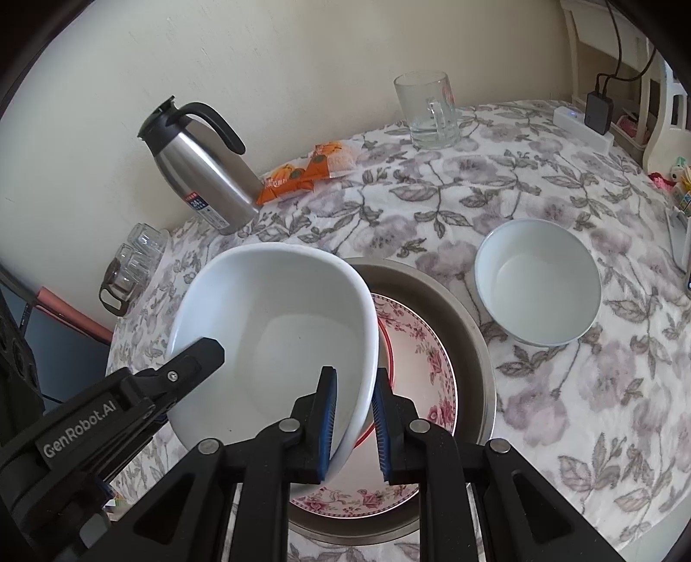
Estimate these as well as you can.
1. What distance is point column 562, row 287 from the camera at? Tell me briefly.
Roughly 0.180 m from the viewpoint.
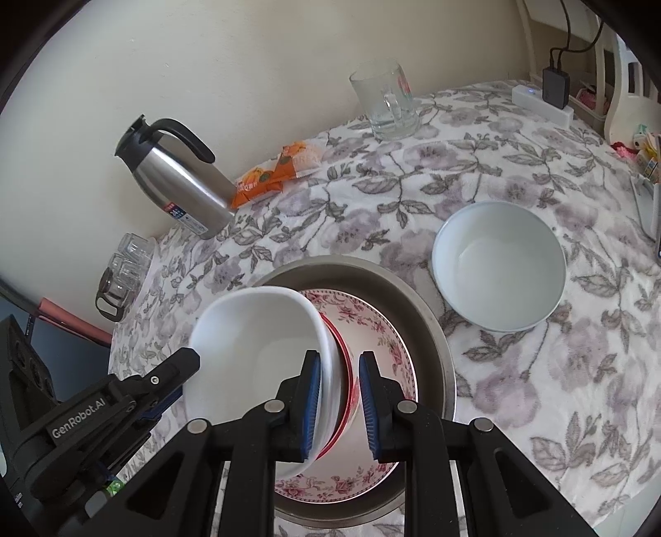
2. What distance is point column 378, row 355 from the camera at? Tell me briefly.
Roughly 0.196 m from the viewpoint.
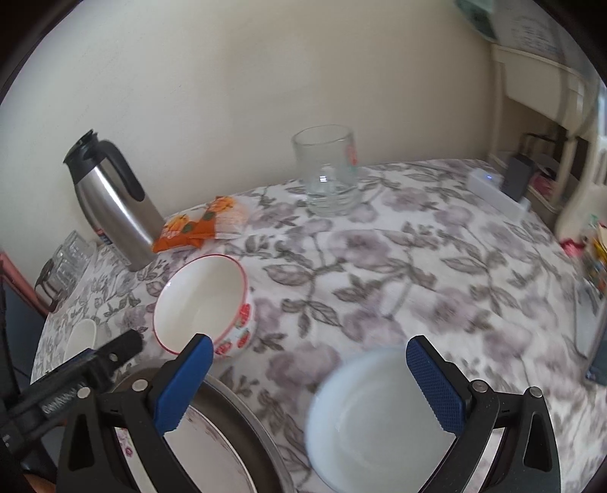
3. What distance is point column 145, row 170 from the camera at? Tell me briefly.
Roughly 0.395 m from the viewpoint.
